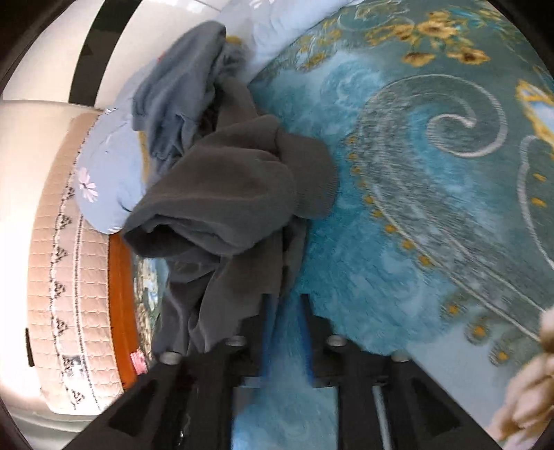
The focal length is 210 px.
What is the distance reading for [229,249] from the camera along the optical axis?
0.502 ft

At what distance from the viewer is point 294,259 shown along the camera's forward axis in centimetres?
18.6

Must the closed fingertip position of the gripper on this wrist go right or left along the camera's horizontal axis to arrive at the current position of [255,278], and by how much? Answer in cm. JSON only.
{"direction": "left", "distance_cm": 2.3}

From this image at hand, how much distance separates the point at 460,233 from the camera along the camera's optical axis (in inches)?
3.97

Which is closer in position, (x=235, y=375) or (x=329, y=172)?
(x=235, y=375)

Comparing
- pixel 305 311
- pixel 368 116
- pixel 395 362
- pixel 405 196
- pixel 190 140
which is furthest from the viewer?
pixel 190 140

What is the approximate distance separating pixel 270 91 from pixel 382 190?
22.5 centimetres

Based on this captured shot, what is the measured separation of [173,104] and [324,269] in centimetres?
27.2

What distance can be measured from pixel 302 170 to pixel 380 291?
107mm

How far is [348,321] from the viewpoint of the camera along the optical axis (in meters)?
0.153

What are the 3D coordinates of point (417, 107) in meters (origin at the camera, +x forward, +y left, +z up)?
(0.120, -0.110, 0.109)

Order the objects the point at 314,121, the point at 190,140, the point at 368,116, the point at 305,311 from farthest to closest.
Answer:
the point at 190,140, the point at 314,121, the point at 368,116, the point at 305,311

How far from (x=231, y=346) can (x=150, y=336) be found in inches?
28.07

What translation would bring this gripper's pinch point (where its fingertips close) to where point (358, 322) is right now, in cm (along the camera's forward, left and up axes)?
(1.7, -5.8, -2.4)

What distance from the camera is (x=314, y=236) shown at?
183mm

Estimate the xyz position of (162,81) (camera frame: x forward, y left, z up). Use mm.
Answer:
(217, 180, 248)

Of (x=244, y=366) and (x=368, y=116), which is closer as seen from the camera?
(x=244, y=366)

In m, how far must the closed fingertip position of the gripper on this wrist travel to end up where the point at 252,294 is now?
0.058

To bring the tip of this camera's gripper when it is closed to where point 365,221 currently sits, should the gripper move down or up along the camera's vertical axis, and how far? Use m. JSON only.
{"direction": "up", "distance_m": 0.053}

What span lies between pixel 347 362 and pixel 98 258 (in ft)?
3.449

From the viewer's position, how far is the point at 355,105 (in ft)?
0.527

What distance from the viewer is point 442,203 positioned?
0.363ft

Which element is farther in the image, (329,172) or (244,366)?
(329,172)

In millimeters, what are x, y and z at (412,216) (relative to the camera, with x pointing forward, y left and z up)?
(126, -90, 18)

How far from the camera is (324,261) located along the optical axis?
0.568 ft

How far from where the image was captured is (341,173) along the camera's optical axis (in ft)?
0.553

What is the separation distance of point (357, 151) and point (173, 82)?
0.255 m
